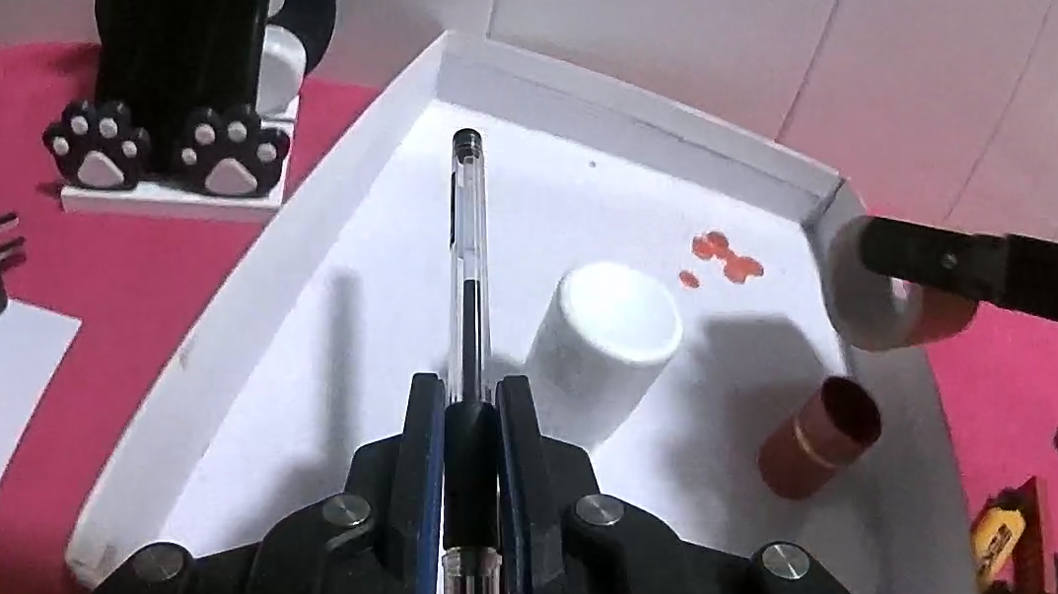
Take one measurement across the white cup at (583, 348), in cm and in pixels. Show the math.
Real span ≈ 3.3 cm
Endpoints: (539, 326), (652, 382)
Span in pixels = √((652 - 539)² + (382 - 326)²) = 126 px
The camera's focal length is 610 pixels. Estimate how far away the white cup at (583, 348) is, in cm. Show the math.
Distance from the camera = focal length × real span / span in pixels = 610 × 3.3 / 126 = 16.0 cm
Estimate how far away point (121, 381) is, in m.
0.171
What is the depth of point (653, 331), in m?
0.150
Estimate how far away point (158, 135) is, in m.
0.219
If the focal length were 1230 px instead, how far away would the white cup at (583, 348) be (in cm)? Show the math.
Distance from the camera = focal length × real span / span in pixels = 1230 × 3.3 / 126 = 32.2 cm
